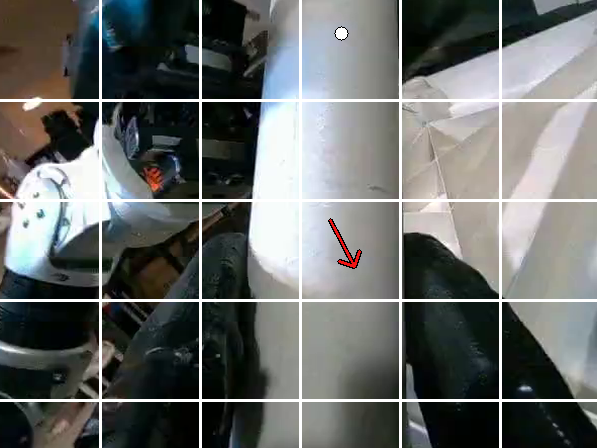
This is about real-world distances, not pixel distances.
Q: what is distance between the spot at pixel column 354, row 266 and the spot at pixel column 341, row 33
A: Approx. 2.3in.
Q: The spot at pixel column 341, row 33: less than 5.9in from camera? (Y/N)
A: Y.
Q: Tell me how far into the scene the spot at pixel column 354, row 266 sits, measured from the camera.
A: Approx. 3.3in.
